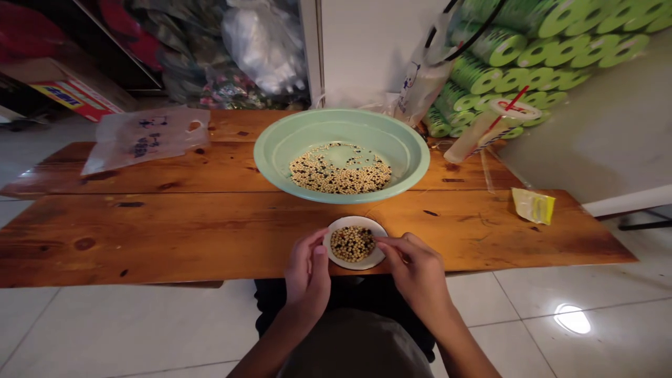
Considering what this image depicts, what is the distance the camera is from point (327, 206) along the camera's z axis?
0.36 m

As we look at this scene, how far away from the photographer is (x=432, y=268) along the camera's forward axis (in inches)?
7.14

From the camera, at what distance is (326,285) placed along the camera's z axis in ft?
0.62

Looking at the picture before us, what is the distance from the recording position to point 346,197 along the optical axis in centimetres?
26.5

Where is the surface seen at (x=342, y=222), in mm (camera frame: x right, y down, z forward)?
(4, 78, 307)

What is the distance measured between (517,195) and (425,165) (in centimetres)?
29.6

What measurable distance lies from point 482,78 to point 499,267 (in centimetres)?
50.0

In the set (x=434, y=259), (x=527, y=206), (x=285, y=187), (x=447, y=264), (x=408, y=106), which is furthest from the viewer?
(x=408, y=106)

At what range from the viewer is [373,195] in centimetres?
26.9

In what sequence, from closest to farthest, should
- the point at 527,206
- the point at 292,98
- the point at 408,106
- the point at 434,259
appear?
the point at 434,259
the point at 527,206
the point at 408,106
the point at 292,98

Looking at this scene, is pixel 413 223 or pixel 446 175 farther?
pixel 446 175

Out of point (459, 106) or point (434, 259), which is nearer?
point (434, 259)

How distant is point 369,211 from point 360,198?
0.356 ft

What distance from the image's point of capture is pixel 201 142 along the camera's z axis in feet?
1.50

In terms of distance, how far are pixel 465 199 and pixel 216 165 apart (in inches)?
24.75

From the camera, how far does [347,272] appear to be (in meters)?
0.29

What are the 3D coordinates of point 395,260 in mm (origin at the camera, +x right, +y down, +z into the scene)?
(70, 117, 210)

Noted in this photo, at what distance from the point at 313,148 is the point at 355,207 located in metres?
0.25

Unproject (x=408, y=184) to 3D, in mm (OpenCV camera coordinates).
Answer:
(114, -14, 280)

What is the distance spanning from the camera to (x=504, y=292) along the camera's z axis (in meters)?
0.67

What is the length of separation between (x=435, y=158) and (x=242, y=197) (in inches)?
20.39

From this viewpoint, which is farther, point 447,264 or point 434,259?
point 447,264

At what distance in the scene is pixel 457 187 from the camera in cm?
41.6
